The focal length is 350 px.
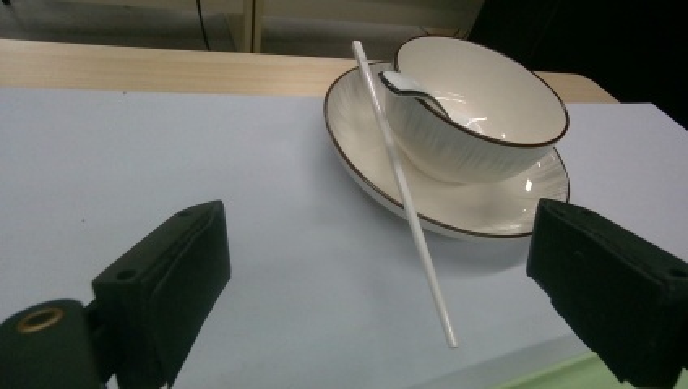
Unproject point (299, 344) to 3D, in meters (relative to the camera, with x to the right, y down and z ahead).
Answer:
(-0.020, 0.070, 0.164)

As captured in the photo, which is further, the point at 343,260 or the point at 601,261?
the point at 343,260

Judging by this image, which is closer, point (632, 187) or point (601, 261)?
point (601, 261)

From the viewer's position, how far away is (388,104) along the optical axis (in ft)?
0.71

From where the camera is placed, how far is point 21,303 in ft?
0.49

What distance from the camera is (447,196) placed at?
0.24 metres

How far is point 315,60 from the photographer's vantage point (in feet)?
1.24

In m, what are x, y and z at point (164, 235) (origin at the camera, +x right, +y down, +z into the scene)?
(-0.038, 0.009, 0.074)

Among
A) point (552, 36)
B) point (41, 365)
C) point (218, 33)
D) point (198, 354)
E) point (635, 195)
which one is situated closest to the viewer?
point (41, 365)

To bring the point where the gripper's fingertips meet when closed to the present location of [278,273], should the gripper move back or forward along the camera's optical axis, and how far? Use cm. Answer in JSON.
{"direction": "forward", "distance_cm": 7.2}

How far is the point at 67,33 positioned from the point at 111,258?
1.63 m

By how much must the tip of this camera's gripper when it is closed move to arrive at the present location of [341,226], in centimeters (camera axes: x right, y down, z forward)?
(-1.1, 1.3, 10.1)

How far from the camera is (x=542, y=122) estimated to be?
22.5 centimetres

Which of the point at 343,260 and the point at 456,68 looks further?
the point at 456,68

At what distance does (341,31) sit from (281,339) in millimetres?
1960

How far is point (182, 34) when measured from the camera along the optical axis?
4.938 feet

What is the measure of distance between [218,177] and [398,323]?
136 mm

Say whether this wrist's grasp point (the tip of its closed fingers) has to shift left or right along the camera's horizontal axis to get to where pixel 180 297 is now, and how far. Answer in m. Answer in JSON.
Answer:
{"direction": "left", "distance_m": 0.043}

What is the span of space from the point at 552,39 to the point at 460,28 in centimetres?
60.2

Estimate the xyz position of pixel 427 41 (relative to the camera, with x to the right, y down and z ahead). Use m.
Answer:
(0.058, -0.105, 0.241)

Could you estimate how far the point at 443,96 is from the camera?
261mm

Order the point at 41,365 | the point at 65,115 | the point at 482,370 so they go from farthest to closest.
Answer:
the point at 65,115 → the point at 482,370 → the point at 41,365

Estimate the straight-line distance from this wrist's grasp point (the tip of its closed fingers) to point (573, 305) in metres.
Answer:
0.06

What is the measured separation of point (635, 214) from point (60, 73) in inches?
18.82

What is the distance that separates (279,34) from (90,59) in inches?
61.96

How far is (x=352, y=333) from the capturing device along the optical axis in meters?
0.17

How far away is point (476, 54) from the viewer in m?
0.25
